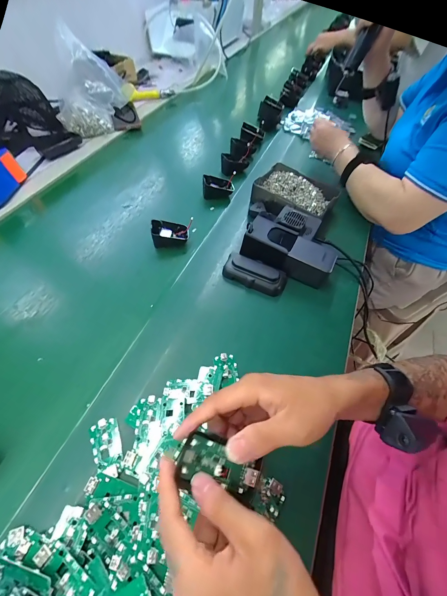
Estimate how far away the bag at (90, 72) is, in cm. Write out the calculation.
Edges: (65, 23), (70, 131)
Actual size ≈ 27.9 cm
Size in pixels = √((70 − 65)² + (131 − 23)²) = 108 px
Focal length ≈ 270 px
Depth = focal length × actual size / size in pixels = 270 × 27.9 / 108 = 69.8 cm
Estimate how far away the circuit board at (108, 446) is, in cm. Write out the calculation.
Edges: (100, 419), (110, 465)
Actual size ≈ 5.6 cm
Size in pixels = √((110 − 100)² + (465 − 419)²) = 47 px
Depth = focal length × actual size / size in pixels = 270 × 5.6 / 47 = 32.2 cm
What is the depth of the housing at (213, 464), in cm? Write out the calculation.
Edges: (175, 459), (258, 480)
Actual size ≈ 7.1 cm
Size in pixels = √((258 − 175)² + (480 − 459)²) = 86 px
Depth = focal length × actual size / size in pixels = 270 × 7.1 / 86 = 22.3 cm
